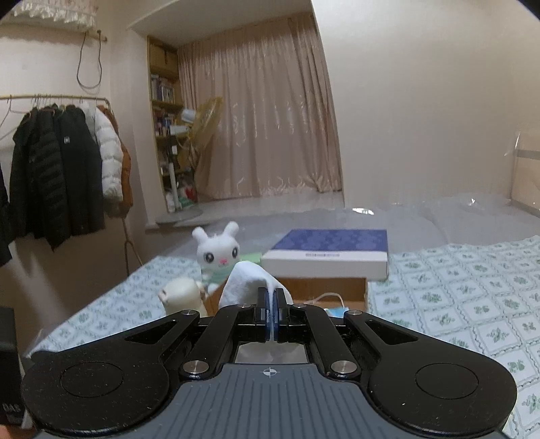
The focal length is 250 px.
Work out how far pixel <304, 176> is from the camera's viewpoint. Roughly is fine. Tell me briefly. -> Pixel <304, 176> is at a depth of 2.16 meters.
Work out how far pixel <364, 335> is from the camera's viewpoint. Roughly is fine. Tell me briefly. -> Pixel <364, 335> is at a depth of 0.07 meters.
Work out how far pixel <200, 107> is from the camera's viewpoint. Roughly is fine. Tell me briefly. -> Pixel <200, 107> is at a depth of 1.73 meters.
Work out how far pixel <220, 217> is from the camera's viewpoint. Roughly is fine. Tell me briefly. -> Pixel <220, 217> is at a depth of 1.70 meters.
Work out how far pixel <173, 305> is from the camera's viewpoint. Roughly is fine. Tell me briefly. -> Pixel <173, 305> is at a depth of 0.33 meters.
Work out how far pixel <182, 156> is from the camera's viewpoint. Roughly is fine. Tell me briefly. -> Pixel <182, 156> is at a depth of 2.03 meters.
